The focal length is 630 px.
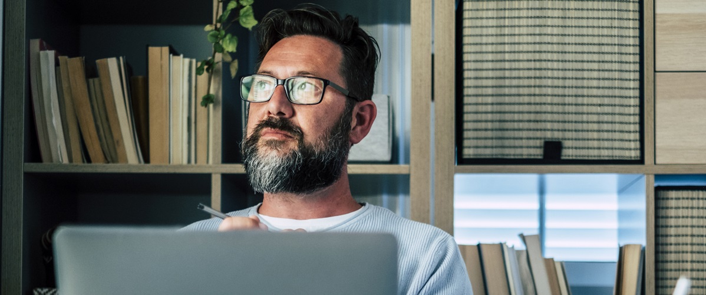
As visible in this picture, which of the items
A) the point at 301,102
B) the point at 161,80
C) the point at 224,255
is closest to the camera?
the point at 224,255

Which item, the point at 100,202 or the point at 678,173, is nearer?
the point at 678,173

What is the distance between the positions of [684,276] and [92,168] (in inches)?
58.5

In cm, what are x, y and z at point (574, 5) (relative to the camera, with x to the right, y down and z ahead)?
(56, -36, 158)

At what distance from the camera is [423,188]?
5.09 feet

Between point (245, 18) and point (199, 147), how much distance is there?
345 mm

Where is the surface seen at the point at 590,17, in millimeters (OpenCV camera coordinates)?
(596, -326, 1574)

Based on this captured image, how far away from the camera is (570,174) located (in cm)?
157

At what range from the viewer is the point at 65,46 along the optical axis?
73.2 inches

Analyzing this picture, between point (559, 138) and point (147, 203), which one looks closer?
point (559, 138)

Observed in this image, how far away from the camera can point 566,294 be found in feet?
5.15

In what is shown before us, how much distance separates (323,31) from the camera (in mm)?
1490

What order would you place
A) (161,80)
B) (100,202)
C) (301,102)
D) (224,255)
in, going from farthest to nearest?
(100,202) > (161,80) > (301,102) > (224,255)

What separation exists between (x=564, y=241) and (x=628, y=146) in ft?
1.79

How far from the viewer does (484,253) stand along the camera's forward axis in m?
1.57

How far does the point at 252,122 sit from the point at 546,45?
0.76m

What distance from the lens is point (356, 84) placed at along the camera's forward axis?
4.88 ft

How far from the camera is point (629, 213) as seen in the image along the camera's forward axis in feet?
5.56

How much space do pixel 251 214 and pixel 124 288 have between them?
89cm

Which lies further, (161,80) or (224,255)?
(161,80)

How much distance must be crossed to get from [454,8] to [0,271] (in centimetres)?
130

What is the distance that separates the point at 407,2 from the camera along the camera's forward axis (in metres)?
1.63

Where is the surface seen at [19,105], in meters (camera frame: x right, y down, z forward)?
(-0.83, -0.10, 1.56)
